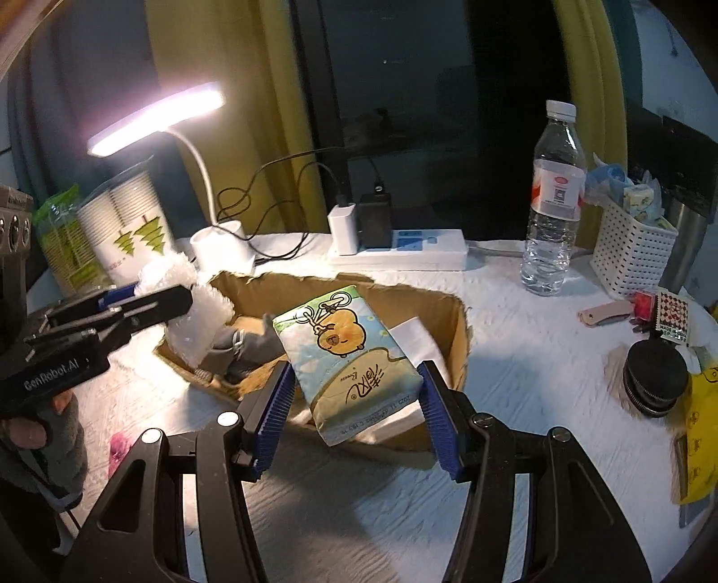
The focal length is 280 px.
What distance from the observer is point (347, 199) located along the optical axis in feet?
1.154

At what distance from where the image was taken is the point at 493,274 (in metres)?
0.331

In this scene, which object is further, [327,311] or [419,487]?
[419,487]

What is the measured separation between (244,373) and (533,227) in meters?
0.339

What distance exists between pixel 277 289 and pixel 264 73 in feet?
1.465

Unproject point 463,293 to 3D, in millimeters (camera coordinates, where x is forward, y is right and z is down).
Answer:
(311, 128, 1)

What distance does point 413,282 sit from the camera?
1.111ft

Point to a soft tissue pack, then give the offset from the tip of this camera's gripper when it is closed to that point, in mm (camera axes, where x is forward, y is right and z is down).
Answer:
(346, 354), offset (-19, -5, -11)

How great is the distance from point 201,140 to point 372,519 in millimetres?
621

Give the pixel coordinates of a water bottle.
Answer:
(552, 197)

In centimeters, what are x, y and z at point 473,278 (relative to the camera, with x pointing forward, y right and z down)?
(33.0, 15.0, -1.8)

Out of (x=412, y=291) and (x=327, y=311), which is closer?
(x=327, y=311)

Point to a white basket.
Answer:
[633, 247]

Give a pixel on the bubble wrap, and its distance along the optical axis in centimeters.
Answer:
[198,323], 15.6 centimeters

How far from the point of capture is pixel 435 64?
0.508 meters

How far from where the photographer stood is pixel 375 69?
531 mm

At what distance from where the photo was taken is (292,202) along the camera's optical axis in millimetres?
585

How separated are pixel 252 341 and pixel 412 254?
22.1 cm

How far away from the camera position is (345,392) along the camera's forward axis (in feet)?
0.330

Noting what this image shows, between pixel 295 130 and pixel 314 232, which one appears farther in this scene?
pixel 314 232

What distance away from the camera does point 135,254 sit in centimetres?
33.4
